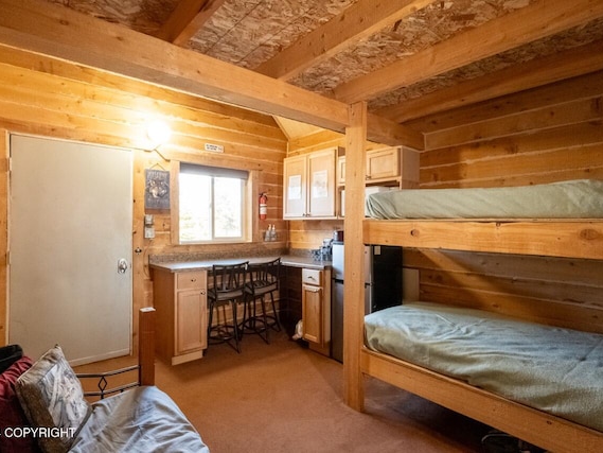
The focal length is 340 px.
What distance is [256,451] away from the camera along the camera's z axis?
6.67 feet

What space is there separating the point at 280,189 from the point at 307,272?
1591 mm

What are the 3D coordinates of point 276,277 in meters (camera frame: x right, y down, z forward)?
(-0.32, 0.63, 4.19)

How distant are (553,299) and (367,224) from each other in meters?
1.60

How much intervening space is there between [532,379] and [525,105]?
2.19m

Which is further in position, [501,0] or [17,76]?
[17,76]

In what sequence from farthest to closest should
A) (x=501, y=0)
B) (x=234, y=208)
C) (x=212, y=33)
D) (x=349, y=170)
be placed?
1. (x=234, y=208)
2. (x=349, y=170)
3. (x=212, y=33)
4. (x=501, y=0)

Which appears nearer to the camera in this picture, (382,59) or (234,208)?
(382,59)

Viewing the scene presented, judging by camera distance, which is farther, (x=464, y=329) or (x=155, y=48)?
(x=464, y=329)

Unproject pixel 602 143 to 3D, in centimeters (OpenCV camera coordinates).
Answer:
(216, -59, 242)

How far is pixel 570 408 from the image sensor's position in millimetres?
1538

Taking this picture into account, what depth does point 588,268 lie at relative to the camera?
2.47m

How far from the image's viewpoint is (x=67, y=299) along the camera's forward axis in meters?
3.20

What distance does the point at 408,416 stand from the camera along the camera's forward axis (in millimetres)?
2417

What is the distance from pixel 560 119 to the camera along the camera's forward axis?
261cm

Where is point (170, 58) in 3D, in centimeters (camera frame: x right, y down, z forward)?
(-68, -87, 174)

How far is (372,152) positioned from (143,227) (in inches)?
101

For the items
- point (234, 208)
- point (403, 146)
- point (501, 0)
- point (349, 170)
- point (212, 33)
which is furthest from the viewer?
point (234, 208)

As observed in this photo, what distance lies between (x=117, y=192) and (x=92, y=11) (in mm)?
1935

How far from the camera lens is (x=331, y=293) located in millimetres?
3551

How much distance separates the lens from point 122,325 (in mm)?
3495

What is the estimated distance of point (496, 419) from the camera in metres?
1.77

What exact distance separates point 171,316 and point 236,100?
7.31ft
